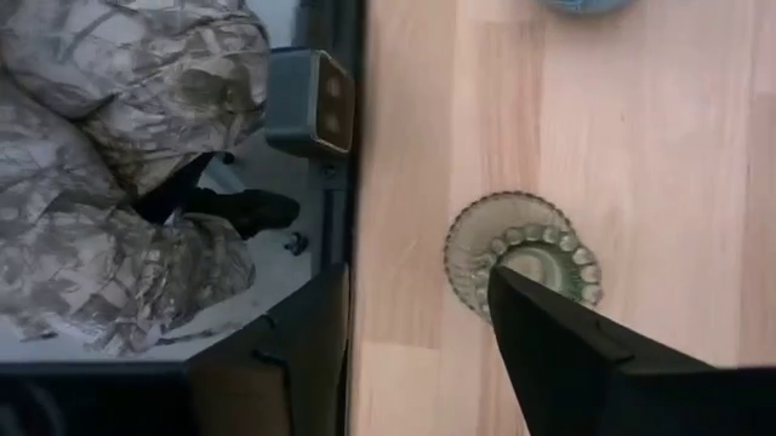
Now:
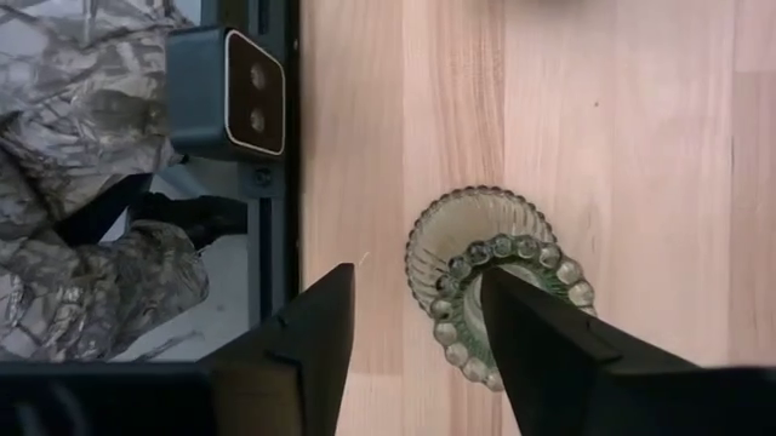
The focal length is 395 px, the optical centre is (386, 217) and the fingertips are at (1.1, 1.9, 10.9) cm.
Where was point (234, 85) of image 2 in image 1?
[320, 95]
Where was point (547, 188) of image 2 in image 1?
[575, 195]
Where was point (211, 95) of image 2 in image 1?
[301, 101]
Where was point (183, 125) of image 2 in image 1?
[277, 124]
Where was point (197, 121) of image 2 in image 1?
[288, 121]
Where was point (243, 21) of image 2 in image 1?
[321, 35]
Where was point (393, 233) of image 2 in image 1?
[437, 226]
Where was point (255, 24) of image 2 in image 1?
[330, 38]
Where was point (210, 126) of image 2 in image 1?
[298, 126]
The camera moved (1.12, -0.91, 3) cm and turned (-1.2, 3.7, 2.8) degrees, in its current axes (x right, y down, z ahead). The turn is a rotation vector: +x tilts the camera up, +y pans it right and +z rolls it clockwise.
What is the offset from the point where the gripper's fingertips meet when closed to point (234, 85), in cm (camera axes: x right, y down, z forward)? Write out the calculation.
In image 1: (320, 95)
Lens distortion: small
With the camera's turn undone = (320, 95) rotated by (1.2, -3.7, -2.8) degrees = (287, 88)
Disparity in x = 287 - 234 = 53 px
Pixels from centre = 287 - 386 = -99 px
Depth = (focal length · move right - pixels from centre · move ahead) / disparity = (395 · 1.12 - (-99) · 3) / 53 = (442.4 - (-297)) / 53 = 739.4 / 53 = 14.0 cm
Right of the camera = (x - centre x) · depth / focal length = (234 - 386) · 14.0 / 395 = -5.4 cm
Down from the camera = (y - centre y) · depth / focal length = (85 - 217) · 14.0 / 395 = -4.7 cm
Offset = (right, down, depth) - fingertips = (-5.4, -4.7, 14.0) - (1.1, 1.9, 10.9) = (-6.5, -6.6, 3.1) cm
Between the fingers? no
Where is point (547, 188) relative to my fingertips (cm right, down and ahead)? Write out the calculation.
In image 1: (575, 195)
Lens distortion: small
With the camera's turn undone = (575, 195) rotated by (1.2, -3.7, -2.8) degrees = (543, 179)
Disparity in y = 179 - 188 = -9 px, too small to triangulate
Depth ≈ 17.7 cm
Right of the camera = (x - centre x) · depth / focal length = (547 - 386) · 17.7 / 395 = 7.2 cm
Down from the camera = (y - centre y) · depth / focal length = (188 - 217) · 17.7 / 395 = -1.3 cm
Offset = (right, down, depth) - fingertips = (7.2, -1.3, 17.7) - (1.1, 1.9, 10.9) = (6.1, -3.2, 6.8) cm
Between the fingers? no
